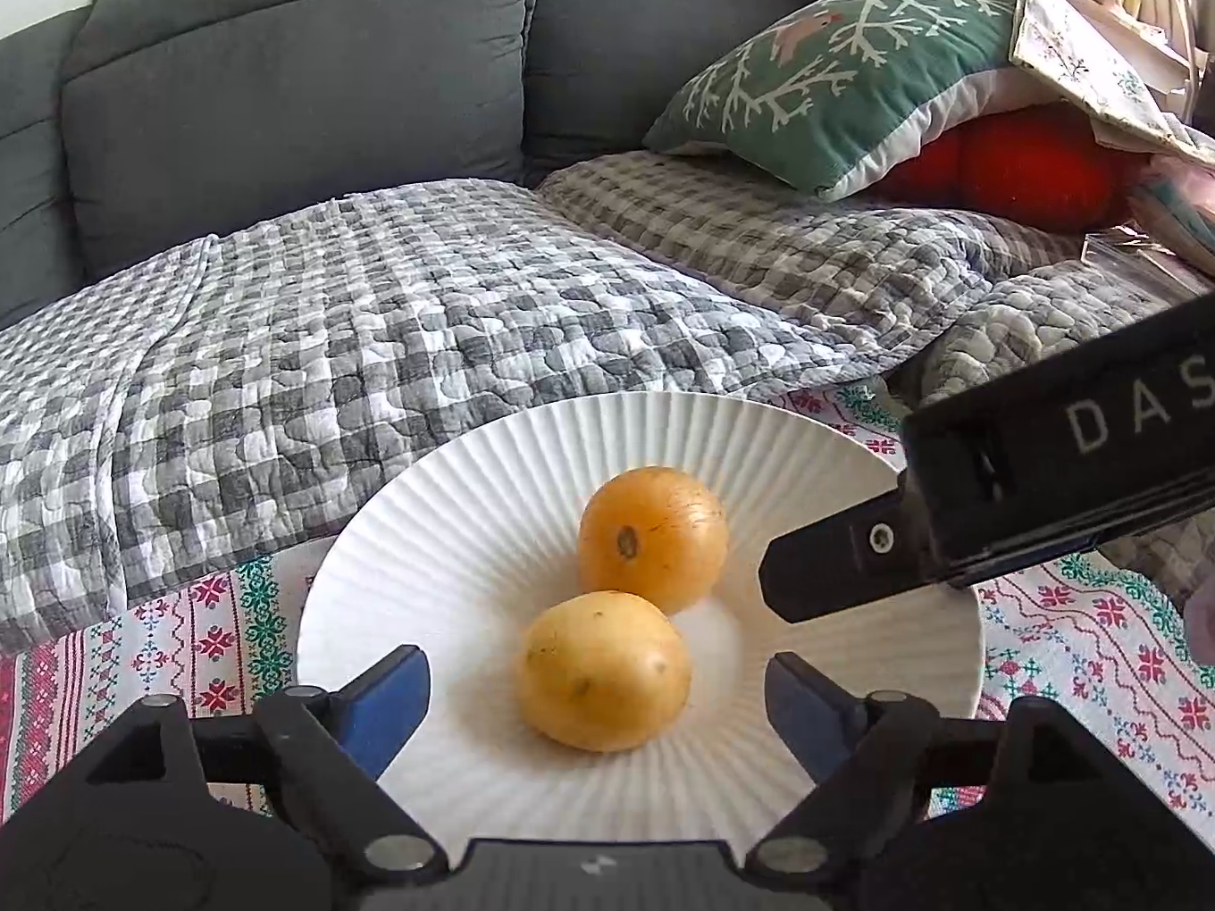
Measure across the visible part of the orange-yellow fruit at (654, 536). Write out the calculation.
Actual span ≈ 5.0 cm
Edges: (583, 517), (725, 556)
Apparent span = √((725 - 583)² + (556 - 517)²) = 147 px
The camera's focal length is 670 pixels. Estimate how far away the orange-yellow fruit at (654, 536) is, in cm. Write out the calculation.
Distance = focal length · actual span / apparent span = 670 · 5.0 / 147 = 22.8 cm
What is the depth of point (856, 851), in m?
0.06
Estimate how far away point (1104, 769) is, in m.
0.06
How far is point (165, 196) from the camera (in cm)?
56.1
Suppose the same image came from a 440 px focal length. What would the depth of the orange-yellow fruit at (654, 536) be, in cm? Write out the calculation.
Distance = focal length · actual span / apparent span = 440 · 5.0 / 147 = 15.0 cm
